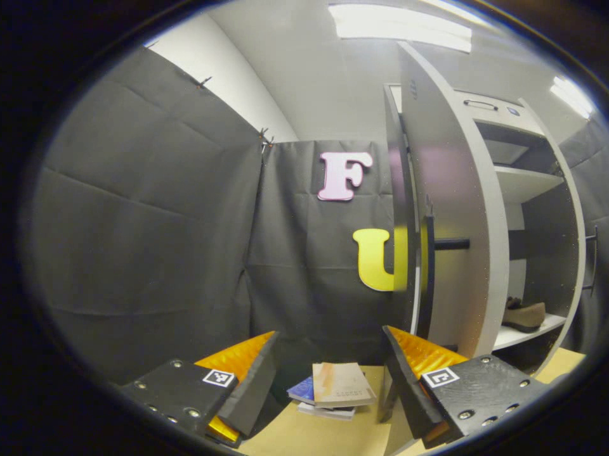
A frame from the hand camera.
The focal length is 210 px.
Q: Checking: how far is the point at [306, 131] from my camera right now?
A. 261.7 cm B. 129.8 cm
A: A. 261.7 cm
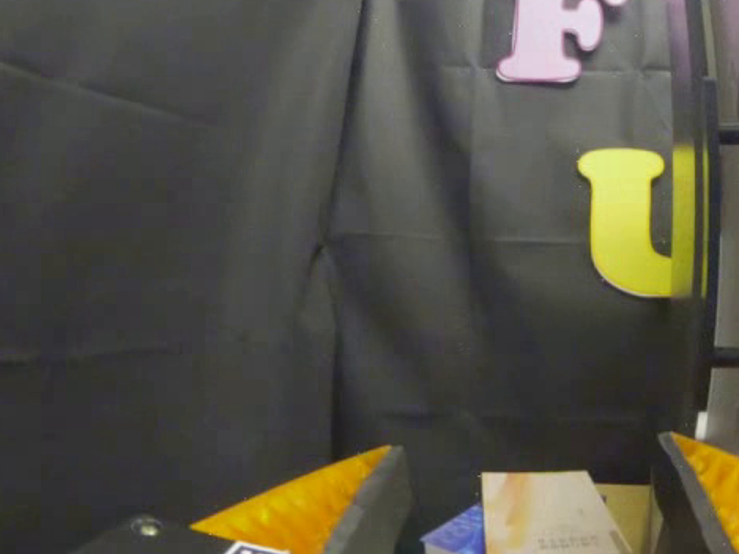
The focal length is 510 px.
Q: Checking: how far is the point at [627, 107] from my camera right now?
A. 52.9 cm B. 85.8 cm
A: B. 85.8 cm
